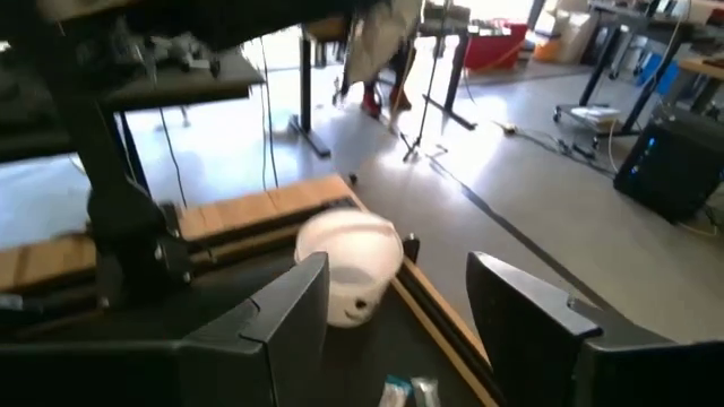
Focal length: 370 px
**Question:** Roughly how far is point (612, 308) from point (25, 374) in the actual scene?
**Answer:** Around 2.17 meters, point to point.

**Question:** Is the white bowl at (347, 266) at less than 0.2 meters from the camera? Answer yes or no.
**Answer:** No.

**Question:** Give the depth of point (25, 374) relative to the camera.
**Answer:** It's roughly 0.03 meters from the lens.

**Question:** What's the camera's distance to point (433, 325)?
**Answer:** 0.56 meters from the camera.

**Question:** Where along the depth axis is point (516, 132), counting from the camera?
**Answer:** Somewhere near 3.27 meters.

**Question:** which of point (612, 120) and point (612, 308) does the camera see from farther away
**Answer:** Point (612, 120) is the farther one.

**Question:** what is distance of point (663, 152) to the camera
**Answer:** Close to 2.37 meters.

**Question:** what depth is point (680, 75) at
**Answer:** Looks like 2.47 meters.

